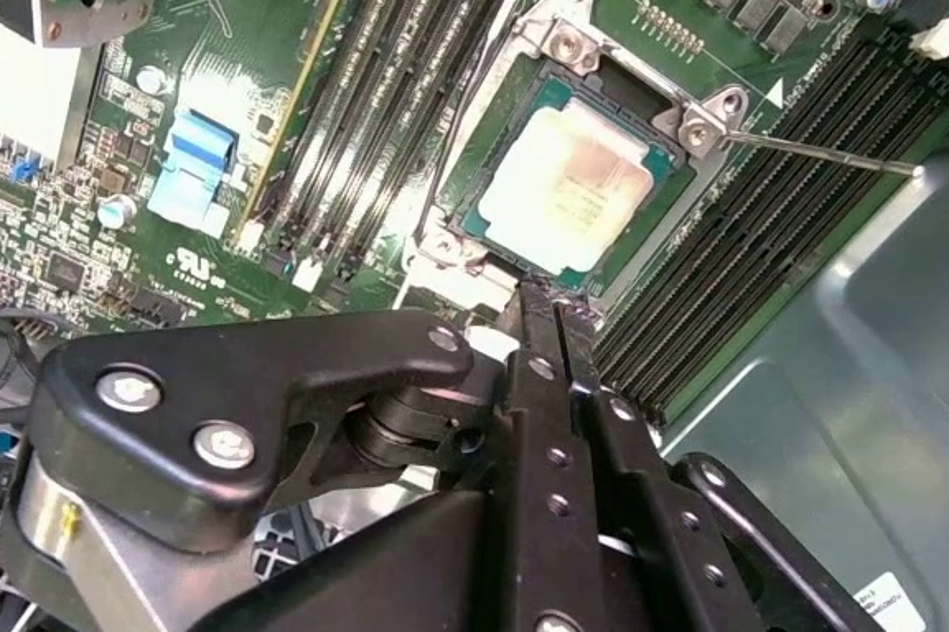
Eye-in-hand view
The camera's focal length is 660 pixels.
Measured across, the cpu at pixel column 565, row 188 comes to 44mm.
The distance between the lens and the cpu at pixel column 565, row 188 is 198mm.
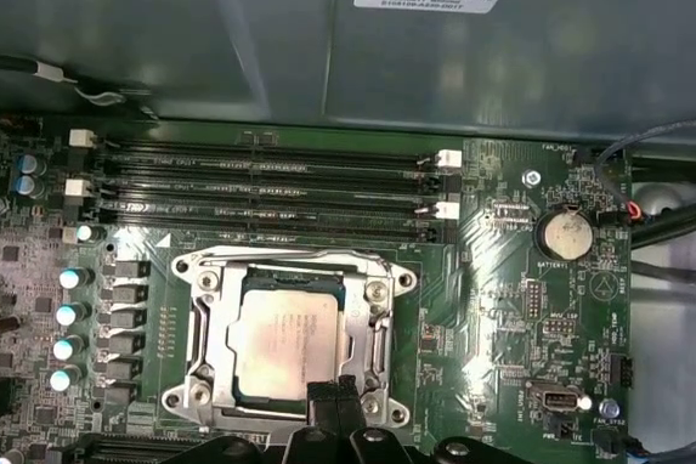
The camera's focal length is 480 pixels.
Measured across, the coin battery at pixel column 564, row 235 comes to 23mm.
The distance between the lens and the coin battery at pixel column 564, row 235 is 198mm.
